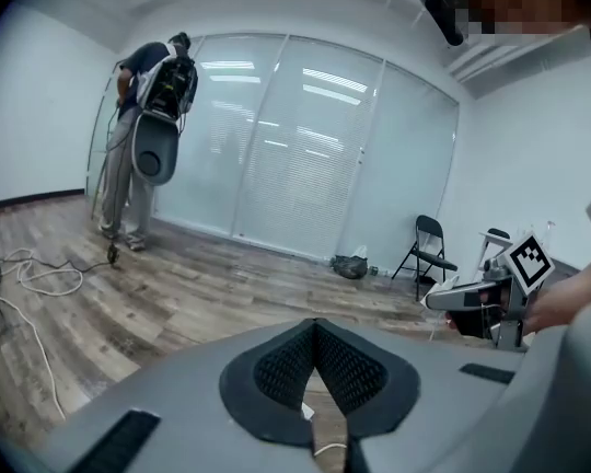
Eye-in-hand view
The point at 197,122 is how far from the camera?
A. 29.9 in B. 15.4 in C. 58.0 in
C
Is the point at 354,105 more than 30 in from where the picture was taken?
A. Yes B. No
A
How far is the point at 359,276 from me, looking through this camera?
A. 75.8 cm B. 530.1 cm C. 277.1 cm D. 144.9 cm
D
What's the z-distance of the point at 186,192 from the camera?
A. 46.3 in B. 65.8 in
B
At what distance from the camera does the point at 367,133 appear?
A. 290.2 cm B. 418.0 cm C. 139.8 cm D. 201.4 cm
C
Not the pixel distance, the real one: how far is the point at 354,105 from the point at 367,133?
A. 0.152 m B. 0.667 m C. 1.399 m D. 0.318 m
D
